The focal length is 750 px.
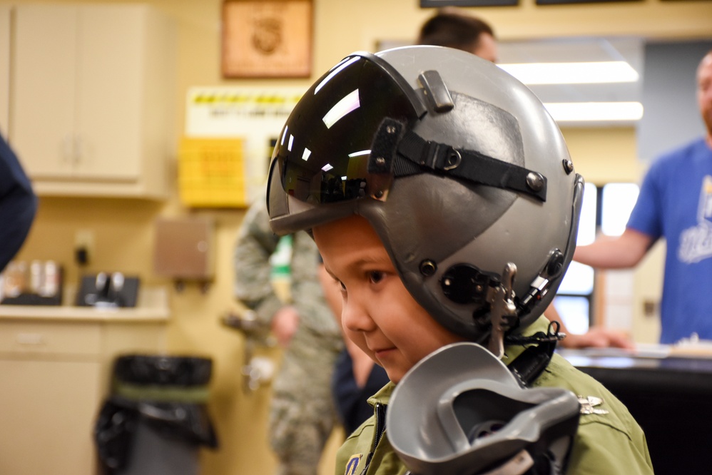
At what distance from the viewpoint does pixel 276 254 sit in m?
4.15

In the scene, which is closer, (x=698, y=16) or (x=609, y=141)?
(x=698, y=16)

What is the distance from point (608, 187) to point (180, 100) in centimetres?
663

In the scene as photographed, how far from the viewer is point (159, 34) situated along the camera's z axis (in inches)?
167

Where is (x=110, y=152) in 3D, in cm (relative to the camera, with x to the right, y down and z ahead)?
(-136, -47, 414)

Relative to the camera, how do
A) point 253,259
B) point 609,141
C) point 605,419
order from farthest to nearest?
1. point 609,141
2. point 253,259
3. point 605,419

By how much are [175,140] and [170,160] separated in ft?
0.43

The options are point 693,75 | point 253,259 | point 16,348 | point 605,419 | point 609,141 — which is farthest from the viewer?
point 609,141

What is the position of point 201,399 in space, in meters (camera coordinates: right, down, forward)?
(-0.81, 0.85, 3.91)

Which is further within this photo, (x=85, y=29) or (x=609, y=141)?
(x=609, y=141)

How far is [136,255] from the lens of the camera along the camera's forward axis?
4426mm

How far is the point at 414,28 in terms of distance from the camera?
13.5 feet

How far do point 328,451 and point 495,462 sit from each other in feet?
12.0

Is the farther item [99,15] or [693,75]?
[693,75]

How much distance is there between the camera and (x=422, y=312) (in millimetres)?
728

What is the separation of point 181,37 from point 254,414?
2.24 m

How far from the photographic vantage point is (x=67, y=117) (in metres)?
4.18

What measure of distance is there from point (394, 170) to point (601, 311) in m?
8.05

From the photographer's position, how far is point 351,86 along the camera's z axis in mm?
723

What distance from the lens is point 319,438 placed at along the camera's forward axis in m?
2.76

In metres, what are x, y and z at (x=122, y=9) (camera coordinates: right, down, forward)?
(-1.29, -1.26, 4.14)

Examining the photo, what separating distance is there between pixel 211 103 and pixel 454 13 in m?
2.72

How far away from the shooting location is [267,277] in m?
2.87
